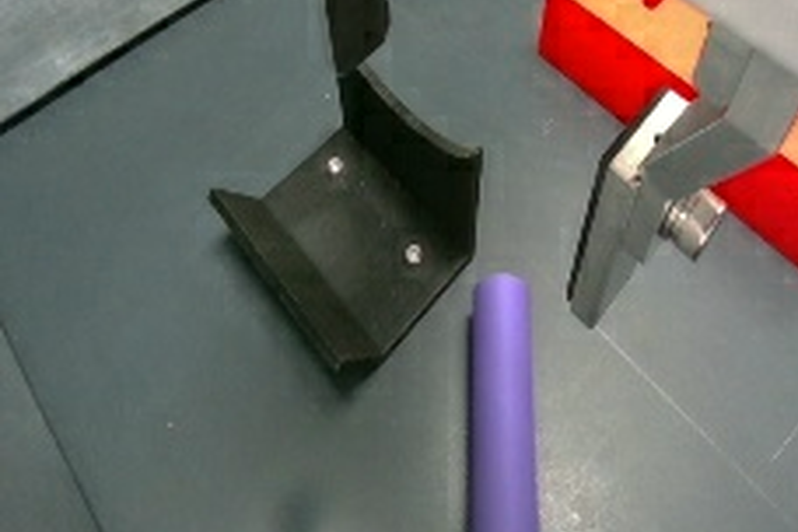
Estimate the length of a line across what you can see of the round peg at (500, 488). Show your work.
Actual size: about 3.3 cm
Endpoints: (467, 488), (537, 488)
Size in pixels = 537 - 467 = 70 px
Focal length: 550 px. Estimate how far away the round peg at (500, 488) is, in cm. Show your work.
Depth = focal length * actual size / size in pixels = 550 * 3.3 / 70 = 25.9 cm
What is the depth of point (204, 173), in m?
0.373
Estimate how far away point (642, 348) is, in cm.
31.8
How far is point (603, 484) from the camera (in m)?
0.284
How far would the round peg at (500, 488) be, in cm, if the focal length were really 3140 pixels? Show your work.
Depth = focal length * actual size / size in pixels = 3140 * 3.3 / 70 = 148.0 cm
